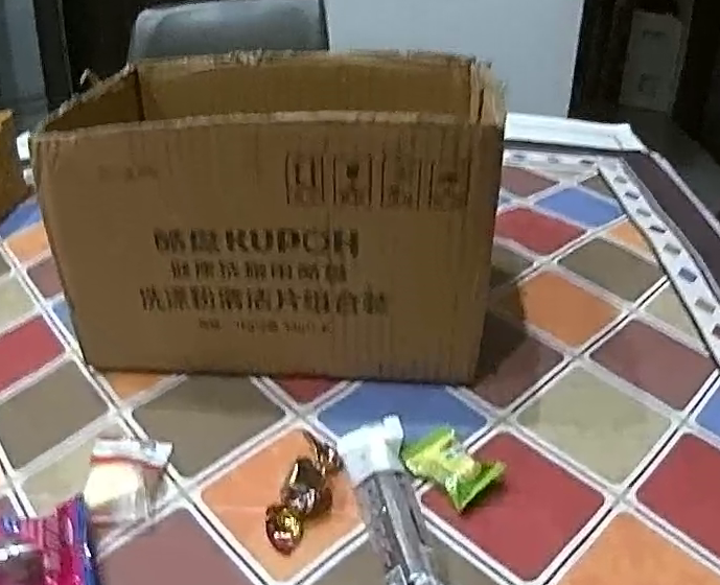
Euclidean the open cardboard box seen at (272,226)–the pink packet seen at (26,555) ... 18.6 centimeters.
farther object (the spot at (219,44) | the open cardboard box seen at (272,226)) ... The spot at (219,44).
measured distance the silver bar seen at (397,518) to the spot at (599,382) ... 16.2 centimeters.
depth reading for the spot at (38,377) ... 37.3 centimeters.
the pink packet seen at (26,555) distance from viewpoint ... 23.7 centimeters.
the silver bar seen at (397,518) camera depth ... 25.7 centimeters.
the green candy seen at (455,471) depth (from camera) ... 28.4 centimeters.
